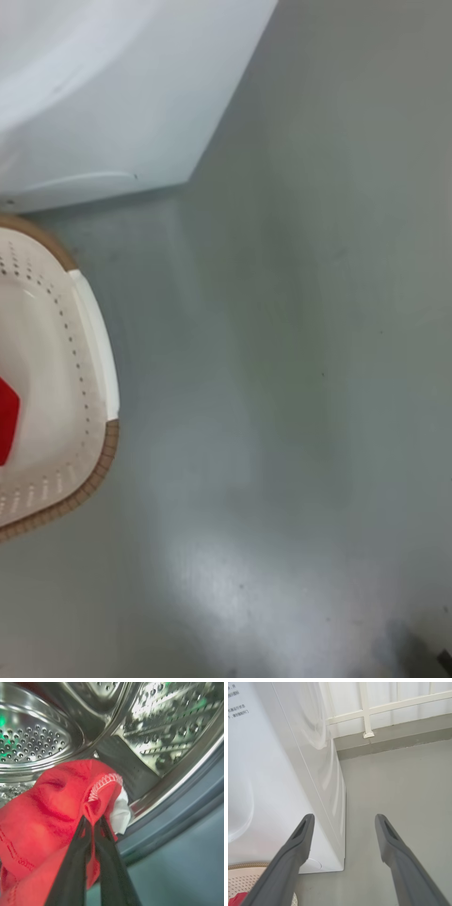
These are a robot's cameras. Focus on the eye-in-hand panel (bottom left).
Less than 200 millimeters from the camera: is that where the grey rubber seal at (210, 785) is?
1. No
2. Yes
2.

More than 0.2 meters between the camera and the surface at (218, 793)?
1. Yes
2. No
2.

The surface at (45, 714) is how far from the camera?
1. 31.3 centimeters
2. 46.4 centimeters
1.

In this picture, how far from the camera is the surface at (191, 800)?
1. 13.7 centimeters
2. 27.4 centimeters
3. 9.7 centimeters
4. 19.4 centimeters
1.

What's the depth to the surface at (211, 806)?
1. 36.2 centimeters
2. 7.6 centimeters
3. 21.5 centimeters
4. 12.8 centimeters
4.

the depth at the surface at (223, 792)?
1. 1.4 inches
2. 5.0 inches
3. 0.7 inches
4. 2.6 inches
2.

